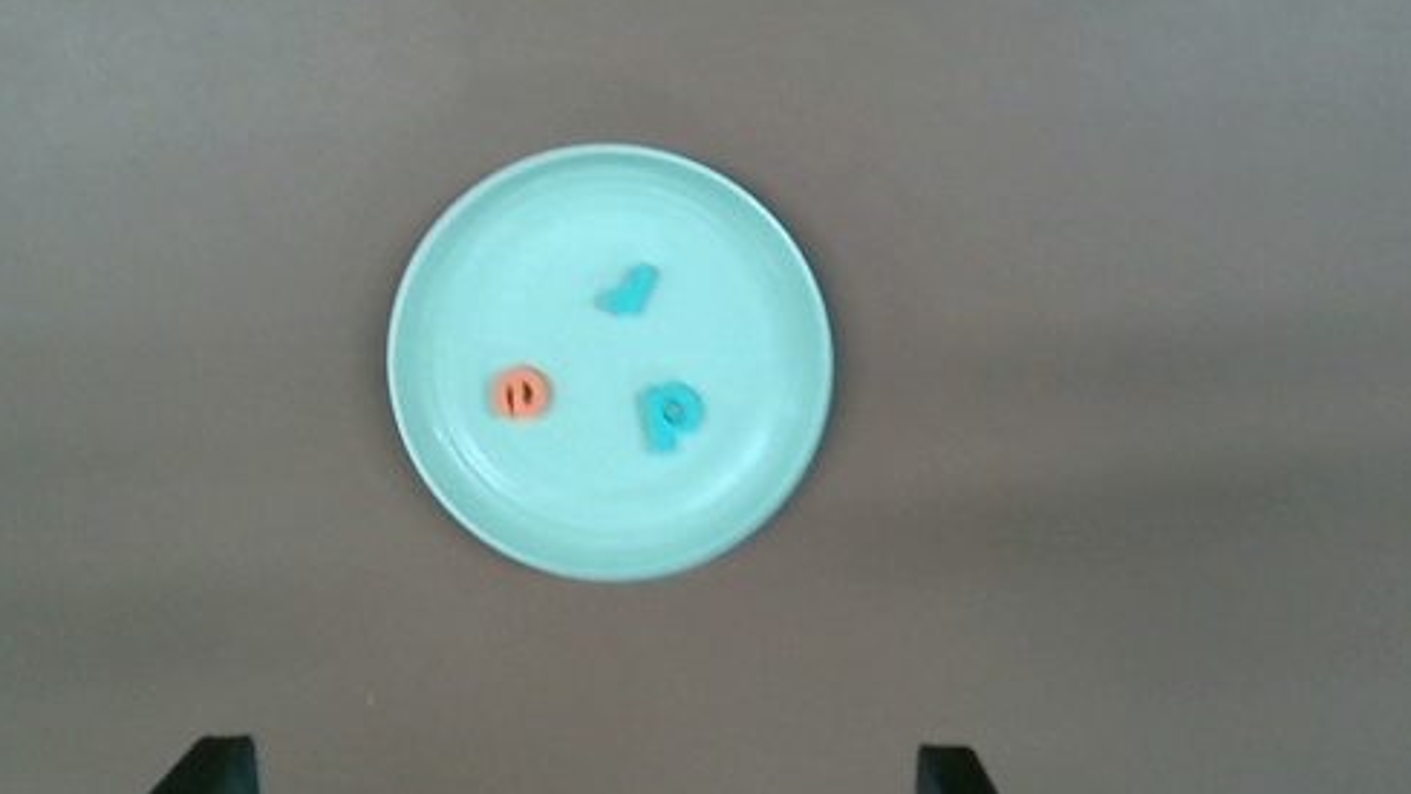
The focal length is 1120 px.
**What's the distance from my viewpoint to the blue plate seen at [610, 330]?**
around 51.9 centimeters

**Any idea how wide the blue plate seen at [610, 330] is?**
around 19.9 centimeters

